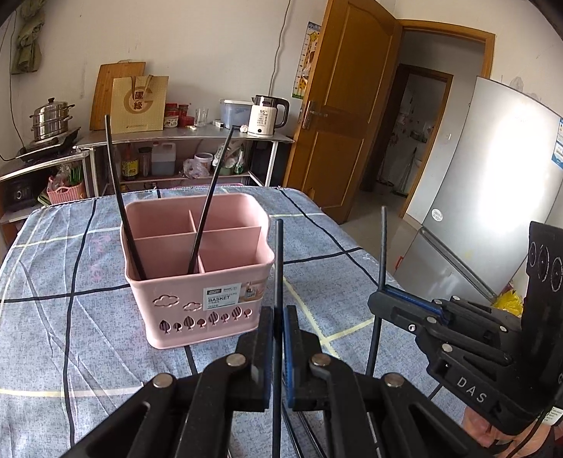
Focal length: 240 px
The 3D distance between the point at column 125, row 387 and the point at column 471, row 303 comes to 33.9 cm.
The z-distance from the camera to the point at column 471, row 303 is 14.0 cm.
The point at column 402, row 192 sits 363.8 cm from the camera.
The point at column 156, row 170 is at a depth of 131.5 cm.
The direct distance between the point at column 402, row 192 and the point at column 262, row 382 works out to 418.4 cm.
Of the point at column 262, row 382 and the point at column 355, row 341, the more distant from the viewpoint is the point at column 355, row 341.
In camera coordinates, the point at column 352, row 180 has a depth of 188.1 cm.
